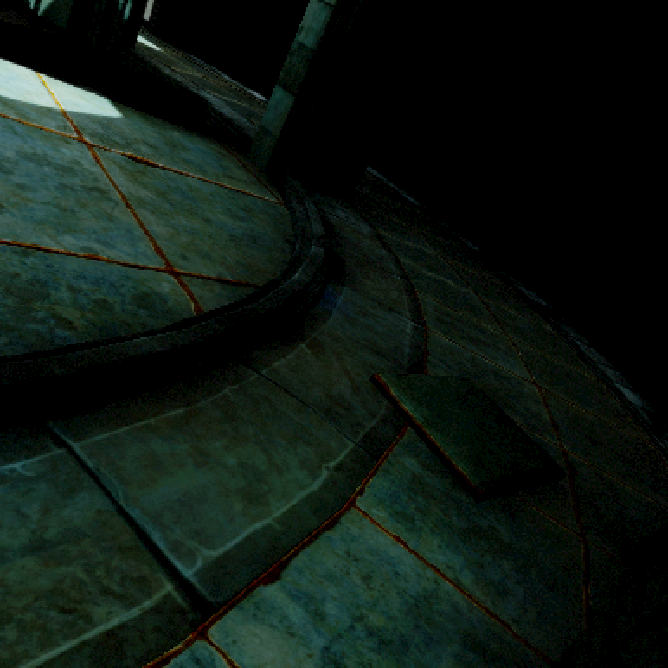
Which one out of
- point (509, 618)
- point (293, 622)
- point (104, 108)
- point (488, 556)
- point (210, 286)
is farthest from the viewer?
point (104, 108)

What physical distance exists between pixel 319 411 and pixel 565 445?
1.72 meters

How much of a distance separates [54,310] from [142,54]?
263 inches

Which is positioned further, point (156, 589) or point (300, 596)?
point (300, 596)

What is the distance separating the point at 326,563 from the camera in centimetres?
155

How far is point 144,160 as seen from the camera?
4146mm

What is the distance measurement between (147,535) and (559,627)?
1.37 m

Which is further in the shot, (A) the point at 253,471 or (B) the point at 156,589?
(A) the point at 253,471

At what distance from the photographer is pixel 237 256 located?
3414 mm

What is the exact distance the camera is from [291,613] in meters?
1.36

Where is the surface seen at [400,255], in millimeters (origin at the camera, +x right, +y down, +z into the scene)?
(634, -719, 5186)

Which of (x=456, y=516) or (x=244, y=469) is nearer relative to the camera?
(x=244, y=469)

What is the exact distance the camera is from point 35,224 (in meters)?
2.61

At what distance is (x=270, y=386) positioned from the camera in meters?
2.22

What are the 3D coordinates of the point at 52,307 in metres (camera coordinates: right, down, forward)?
(-1.02, -0.09, 2.14)

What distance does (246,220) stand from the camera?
4.09 meters

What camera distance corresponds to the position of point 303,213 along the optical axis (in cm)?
473

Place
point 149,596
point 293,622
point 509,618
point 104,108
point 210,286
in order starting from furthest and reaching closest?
point 104,108 > point 210,286 > point 509,618 > point 293,622 > point 149,596

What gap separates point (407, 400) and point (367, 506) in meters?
0.77

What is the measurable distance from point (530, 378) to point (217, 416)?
2.72 m

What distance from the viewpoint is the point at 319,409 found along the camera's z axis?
7.35 ft

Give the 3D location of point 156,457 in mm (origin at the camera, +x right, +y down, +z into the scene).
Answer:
(-505, 361, 1618)

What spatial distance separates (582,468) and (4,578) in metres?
2.77
